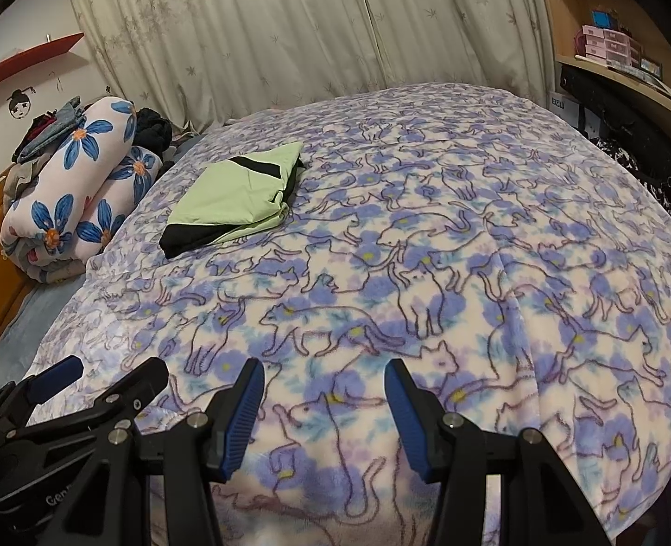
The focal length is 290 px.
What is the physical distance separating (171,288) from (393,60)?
136.6 cm

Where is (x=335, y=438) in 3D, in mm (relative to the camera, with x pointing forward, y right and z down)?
(197, 1, 130)

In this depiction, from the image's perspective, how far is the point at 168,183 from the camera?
2.643ft

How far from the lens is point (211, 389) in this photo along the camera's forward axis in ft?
0.835

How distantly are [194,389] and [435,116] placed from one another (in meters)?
0.853

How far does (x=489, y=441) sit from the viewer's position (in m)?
0.069

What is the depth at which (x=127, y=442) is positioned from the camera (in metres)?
0.057

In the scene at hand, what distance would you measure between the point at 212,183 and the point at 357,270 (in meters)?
0.442

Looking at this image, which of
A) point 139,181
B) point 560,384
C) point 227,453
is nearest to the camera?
point 227,453

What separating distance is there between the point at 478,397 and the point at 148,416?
31.9 cm

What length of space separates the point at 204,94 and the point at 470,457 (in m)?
1.674

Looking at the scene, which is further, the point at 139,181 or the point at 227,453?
the point at 139,181

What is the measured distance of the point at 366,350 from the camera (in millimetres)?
259

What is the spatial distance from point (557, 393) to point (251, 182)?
1.992 ft

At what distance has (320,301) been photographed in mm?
321

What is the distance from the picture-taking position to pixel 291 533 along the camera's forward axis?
0.438 feet

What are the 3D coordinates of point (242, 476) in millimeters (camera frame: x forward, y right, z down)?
(170, -71, 157)

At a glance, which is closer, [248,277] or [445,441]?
[445,441]

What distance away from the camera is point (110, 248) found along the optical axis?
2.055 feet

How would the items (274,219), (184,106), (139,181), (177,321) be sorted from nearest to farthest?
(177,321), (274,219), (139,181), (184,106)

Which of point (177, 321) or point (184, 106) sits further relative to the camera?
point (184, 106)

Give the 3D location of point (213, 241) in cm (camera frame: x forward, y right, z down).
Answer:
(47.9, -22.0, -5.9)

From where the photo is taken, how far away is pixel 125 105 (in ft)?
2.234
